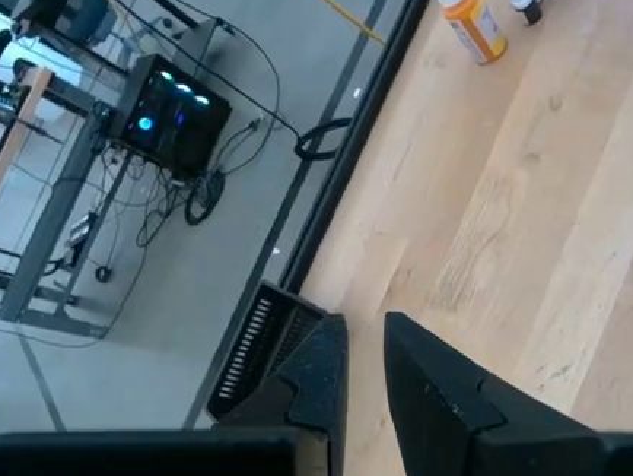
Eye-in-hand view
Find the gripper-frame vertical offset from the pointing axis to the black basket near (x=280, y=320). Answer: 20.1cm down
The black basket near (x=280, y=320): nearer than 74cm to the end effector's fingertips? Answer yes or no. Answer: yes
